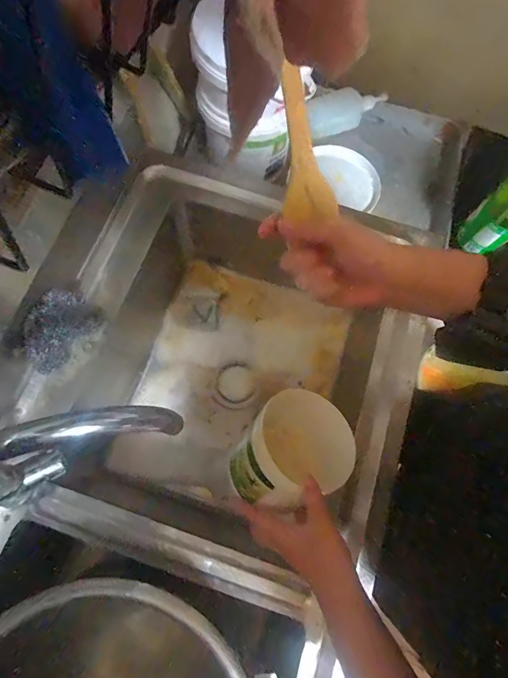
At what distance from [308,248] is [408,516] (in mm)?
410

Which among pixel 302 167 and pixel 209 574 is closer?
pixel 302 167

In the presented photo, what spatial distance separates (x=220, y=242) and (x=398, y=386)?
18.89 inches

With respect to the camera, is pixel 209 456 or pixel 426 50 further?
pixel 426 50

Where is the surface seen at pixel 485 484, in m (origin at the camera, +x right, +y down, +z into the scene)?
(0.321, 0.202, 0.489)

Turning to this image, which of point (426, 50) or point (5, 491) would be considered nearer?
point (5, 491)

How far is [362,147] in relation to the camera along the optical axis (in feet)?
2.695

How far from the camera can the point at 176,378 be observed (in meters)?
0.723

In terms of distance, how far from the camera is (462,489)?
0.495 m

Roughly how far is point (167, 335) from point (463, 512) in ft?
1.958

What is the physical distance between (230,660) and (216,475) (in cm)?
31.8

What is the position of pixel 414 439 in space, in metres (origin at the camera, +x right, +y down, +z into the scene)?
(0.241, 0.151, 0.531)

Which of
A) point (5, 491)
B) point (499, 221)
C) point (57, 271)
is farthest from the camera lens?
point (499, 221)

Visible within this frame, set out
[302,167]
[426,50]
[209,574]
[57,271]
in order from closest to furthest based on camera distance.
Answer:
[302,167] → [209,574] → [57,271] → [426,50]

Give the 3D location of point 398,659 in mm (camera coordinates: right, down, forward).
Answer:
(127, 282, 310)

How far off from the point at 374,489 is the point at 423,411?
139 mm

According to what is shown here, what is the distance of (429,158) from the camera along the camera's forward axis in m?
0.835

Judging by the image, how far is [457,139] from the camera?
0.826 metres

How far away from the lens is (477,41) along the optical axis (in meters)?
0.775

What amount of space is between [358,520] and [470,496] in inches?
6.18

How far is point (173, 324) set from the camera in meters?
0.764

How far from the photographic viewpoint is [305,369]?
30.22 inches

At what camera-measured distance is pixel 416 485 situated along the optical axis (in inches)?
19.99
